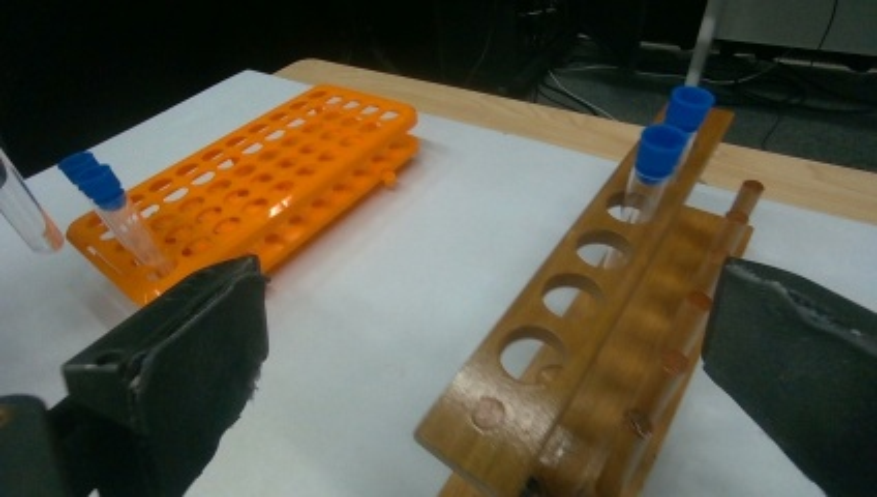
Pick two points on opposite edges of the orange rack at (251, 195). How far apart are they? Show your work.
Actual span ≈ 23.9 cm
Opposite edges: (112, 279), (413, 110)
Span in pixels = √((413 - 112)² + (279 - 110)²) = 345 px
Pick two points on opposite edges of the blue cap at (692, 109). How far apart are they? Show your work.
Actual span ≈ 1.5 cm
Opposite edges: (671, 102), (706, 114)
Span in pixels = √((706 - 671)² + (114 - 102)²) = 37 px
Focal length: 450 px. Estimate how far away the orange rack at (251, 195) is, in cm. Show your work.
Depth = focal length × actual span / span in pixels = 450 × 23.9 / 345 = 31.2 cm
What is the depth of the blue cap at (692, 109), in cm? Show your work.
Depth = focal length × actual span / span in pixels = 450 × 1.5 / 37 = 18.2 cm
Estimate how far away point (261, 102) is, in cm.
52.7
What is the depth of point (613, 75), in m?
1.833
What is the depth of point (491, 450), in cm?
13.2
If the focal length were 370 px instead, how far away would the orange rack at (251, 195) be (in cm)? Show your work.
Depth = focal length × actual span / span in pixels = 370 × 23.9 / 345 = 25.6 cm
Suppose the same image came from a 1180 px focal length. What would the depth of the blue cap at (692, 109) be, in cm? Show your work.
Depth = focal length × actual span / span in pixels = 1180 × 1.5 / 37 = 47.8 cm
